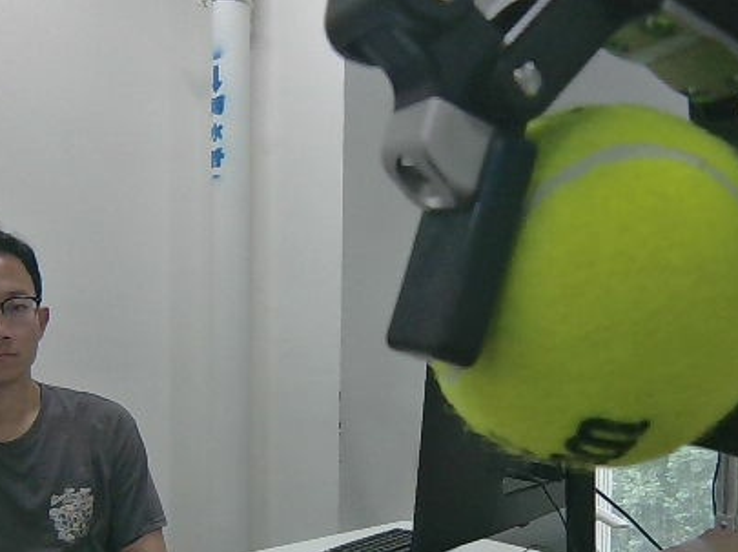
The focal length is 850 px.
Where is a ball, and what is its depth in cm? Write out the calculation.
Position in the image: (640, 314)
Endpoints: (563, 459), (696, 128)
Apparent span = sqrt((696 - 563)^2 + (459 - 128)^2) = 357 px
Actual span: about 7.4 cm
Distance = focal length * actual span / apparent span = 850 * 7.4 / 357 = 17.6 cm
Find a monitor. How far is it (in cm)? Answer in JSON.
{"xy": [478, 490], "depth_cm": 109.8}
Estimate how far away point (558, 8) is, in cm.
16.2
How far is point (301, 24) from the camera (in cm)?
239.5
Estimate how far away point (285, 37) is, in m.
2.43
